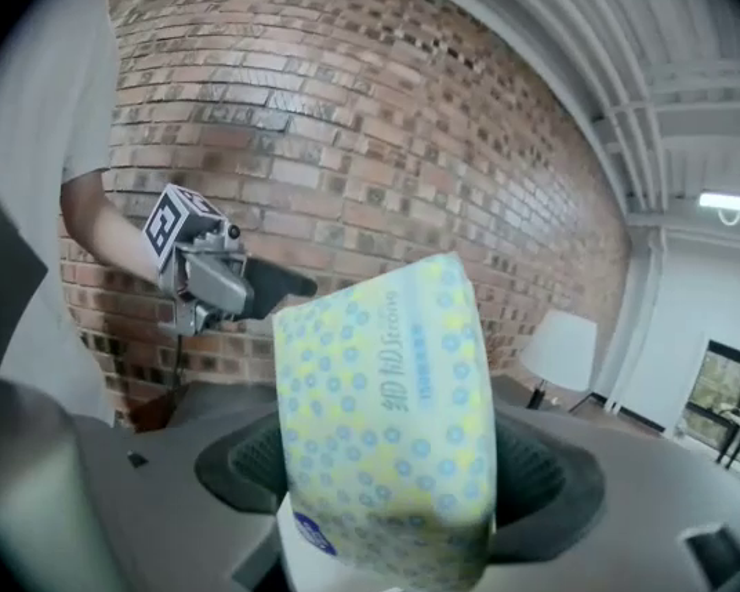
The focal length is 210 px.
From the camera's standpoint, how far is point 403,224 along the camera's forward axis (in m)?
0.553

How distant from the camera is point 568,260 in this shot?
2.964 feet

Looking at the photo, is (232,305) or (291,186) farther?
(291,186)

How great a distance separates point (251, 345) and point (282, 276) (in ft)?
1.100

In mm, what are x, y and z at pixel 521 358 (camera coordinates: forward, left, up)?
(486, -423, -174)

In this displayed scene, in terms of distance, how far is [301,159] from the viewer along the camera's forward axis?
44.0cm

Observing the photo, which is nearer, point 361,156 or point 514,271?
point 361,156

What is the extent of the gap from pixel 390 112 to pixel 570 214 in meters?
1.152

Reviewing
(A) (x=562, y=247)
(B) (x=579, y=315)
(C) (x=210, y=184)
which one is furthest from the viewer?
(B) (x=579, y=315)

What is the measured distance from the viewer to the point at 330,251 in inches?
20.00

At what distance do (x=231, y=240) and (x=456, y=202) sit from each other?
611 millimetres

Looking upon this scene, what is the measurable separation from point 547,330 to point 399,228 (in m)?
0.487

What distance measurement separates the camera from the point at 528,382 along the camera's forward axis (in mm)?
993

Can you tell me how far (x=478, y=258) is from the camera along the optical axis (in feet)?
2.173

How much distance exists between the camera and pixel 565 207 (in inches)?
32.02

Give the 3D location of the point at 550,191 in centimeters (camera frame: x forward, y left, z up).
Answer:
(74.5, -86.1, 52.4)

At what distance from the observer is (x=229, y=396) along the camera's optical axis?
17.24 inches

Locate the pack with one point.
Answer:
(387,436)
